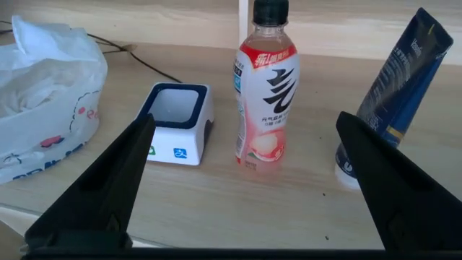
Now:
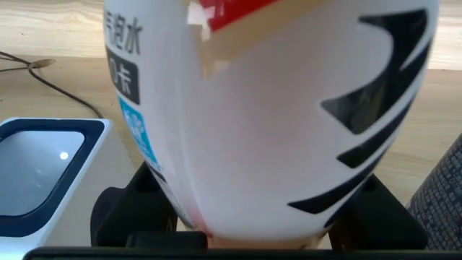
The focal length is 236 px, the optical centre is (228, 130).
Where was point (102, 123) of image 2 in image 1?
[205, 87]
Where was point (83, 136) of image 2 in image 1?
[197, 93]
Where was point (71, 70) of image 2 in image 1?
[151, 53]
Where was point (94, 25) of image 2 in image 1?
[168, 21]
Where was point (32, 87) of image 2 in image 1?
[129, 65]
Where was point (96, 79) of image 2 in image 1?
[171, 60]
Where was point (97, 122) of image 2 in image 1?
[202, 86]
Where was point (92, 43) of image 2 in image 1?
[163, 34]
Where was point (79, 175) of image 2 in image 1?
[201, 109]
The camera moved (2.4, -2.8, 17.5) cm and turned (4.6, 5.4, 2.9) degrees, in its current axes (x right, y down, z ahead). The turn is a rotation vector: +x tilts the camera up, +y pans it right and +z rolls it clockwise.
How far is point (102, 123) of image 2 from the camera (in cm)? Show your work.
In image 1: (205, 87)
Lens distortion: small
Corrected for the turn = (205, 87) rotated by (-4.6, -5.4, -2.9) degrees = (181, 108)
Parallax in x = 181 - 102 = 79 px
Pixels from centre = 181 - 228 = -47 px
Depth = (focal length * move right - pixels from centre * move ahead) / parallax = (236 * 2.4 - (-47) * 17.5) / 79 = (566.4 - (-822.5)) / 79 = 1388.9 / 79 = 17.6 cm
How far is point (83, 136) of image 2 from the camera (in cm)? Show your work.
In image 1: (197, 93)
Lens distortion: small
Corrected for the turn = (197, 93) rotated by (-4.6, -5.4, -2.9) degrees = (173, 114)
Parallax in x = 173 - 83 = 90 px
Pixels from centre = 173 - 228 = -55 px
Depth = (focal length * move right - pixels from centre * move ahead) / parallax = (236 * 2.4 - (-55) * 17.5) / 90 = (566.4 - (-962.5)) / 90 = 1528.9 / 90 = 17.0 cm
